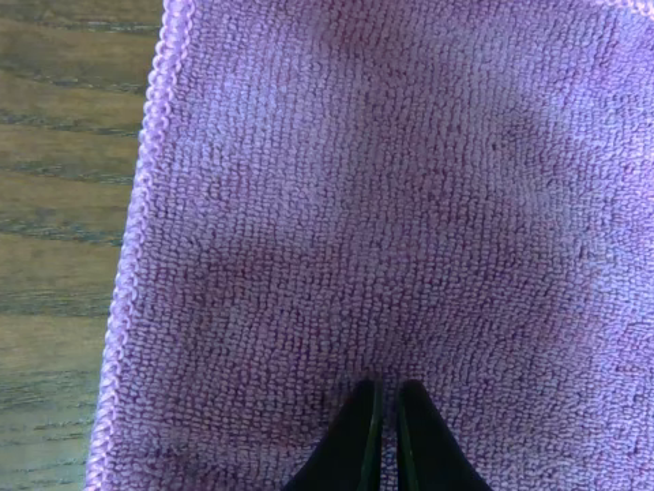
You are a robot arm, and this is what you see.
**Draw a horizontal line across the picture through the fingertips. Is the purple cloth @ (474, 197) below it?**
no

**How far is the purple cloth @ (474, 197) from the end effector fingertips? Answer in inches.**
2.0 in

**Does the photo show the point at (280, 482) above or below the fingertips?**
below

